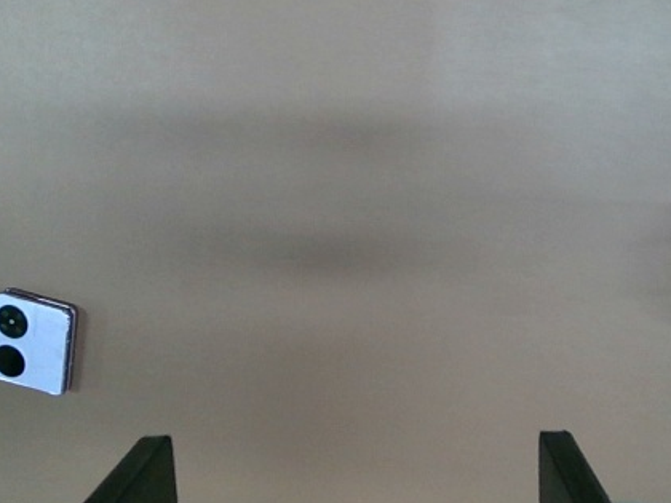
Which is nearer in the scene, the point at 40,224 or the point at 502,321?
the point at 502,321

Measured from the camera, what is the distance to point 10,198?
1.908 ft

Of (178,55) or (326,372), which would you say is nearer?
(178,55)

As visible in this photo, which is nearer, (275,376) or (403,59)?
(403,59)

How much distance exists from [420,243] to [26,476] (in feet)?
1.554

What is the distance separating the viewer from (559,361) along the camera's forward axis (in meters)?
0.499

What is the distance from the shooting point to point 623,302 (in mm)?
473

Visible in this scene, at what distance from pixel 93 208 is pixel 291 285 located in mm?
189

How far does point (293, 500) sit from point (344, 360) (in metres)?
0.156

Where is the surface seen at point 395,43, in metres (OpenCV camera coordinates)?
(0.046, -0.159, 0.464)

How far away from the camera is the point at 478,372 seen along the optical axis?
1.701 feet

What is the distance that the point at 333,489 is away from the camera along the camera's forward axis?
583mm

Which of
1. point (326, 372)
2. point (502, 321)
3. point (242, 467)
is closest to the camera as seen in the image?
point (502, 321)

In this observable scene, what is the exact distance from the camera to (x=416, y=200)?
492 millimetres

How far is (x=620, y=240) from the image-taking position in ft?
1.512

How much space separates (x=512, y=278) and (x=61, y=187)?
1.305 feet

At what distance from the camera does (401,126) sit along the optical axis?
1.573 ft

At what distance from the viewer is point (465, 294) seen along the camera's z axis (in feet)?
1.651

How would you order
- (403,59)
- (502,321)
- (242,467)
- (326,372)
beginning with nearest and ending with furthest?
(403,59) < (502,321) < (326,372) < (242,467)

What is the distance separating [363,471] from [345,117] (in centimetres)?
31.8

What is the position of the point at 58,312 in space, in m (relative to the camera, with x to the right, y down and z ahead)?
(-0.245, 0.053, 0.580)

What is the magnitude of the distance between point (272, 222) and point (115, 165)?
146 millimetres

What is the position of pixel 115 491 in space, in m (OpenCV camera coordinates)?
(-0.043, 0.047, 0.129)
